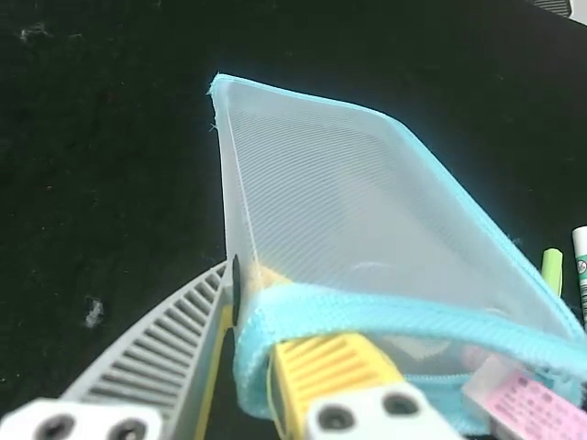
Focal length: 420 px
The estimated depth of the spot at (31,274) from the camera is 8.4 inches.
The camera is separated from the spot at (96,88) by 10.3 inches.
The photo places the spot at (142,230) at a depth of 9.3 inches.
From the spot at (96,88) to the spot at (142,230) it is 3.9 inches.
Between the spot at (88,179) and the spot at (75,336), the one that comes first in depth is the spot at (75,336).
The camera is separated from the spot at (449,146) by 12.5 inches.
The photo places the spot at (339,119) at a depth of 11.4 inches.
The distance of the spot at (88,179) from the spot at (75,336) is about 3.4 inches.
